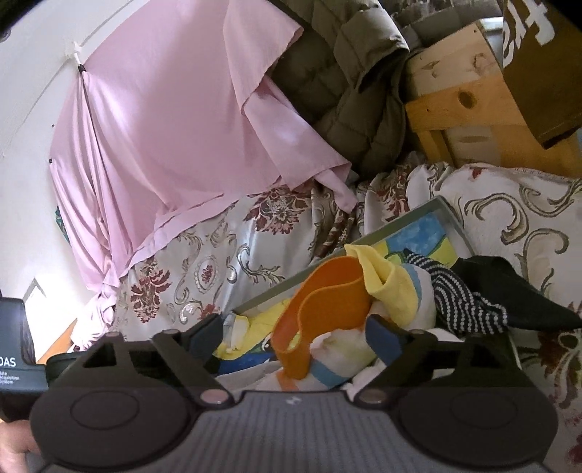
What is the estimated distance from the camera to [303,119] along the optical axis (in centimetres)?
51.6

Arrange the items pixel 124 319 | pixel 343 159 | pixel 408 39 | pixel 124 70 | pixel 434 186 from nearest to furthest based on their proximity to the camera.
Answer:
pixel 434 186 < pixel 408 39 < pixel 343 159 < pixel 124 319 < pixel 124 70

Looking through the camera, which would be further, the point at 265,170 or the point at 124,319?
the point at 265,170

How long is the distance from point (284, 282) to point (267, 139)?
0.340 meters

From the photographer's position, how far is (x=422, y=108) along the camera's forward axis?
357mm

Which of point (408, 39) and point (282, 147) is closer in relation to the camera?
point (408, 39)

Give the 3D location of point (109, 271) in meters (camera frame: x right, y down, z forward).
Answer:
(-0.704, 0.072, 0.855)

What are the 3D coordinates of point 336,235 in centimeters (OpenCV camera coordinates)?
(7.3, -3.1, 46.6)

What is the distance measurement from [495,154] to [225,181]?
0.756m

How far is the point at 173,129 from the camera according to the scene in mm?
797

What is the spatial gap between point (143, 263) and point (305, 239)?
464 millimetres

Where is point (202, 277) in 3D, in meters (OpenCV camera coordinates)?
(-0.181, 0.048, 0.511)

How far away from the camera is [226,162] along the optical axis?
82.5 cm

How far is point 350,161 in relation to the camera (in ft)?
1.686

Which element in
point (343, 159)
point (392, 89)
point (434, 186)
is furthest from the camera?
point (343, 159)

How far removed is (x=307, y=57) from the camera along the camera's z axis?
1.481ft

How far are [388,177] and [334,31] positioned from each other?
0.286m

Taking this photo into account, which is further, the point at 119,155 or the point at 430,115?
the point at 119,155

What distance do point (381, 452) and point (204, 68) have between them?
1.031 metres

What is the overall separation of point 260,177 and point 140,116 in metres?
0.534

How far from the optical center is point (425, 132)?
388mm

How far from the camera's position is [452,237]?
0.230m

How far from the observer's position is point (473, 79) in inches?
9.02
